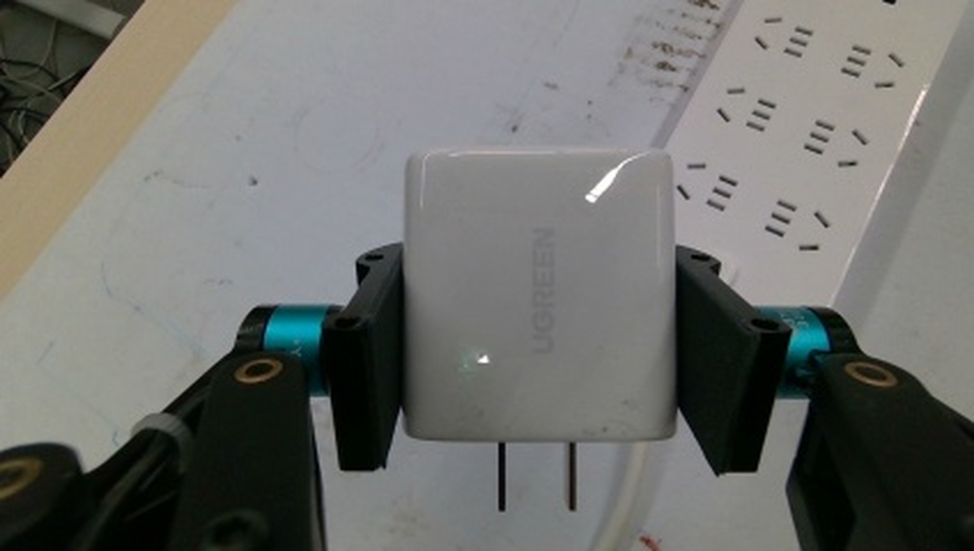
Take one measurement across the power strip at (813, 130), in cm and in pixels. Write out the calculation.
Actual size ≈ 8.6 cm
Edges: (701, 80), (892, 166)
Apparent size = √((892 - 701)² + (166 - 80)²) = 209 px
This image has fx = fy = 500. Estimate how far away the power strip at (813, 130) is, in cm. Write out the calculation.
Depth = focal length · actual size / apparent size = 500 · 8.6 / 209 = 20.6 cm
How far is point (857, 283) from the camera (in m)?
0.221
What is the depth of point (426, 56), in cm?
29.0
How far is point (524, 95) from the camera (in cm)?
27.3
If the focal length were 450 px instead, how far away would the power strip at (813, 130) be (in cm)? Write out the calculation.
Depth = focal length · actual size / apparent size = 450 · 8.6 / 209 = 18.5 cm
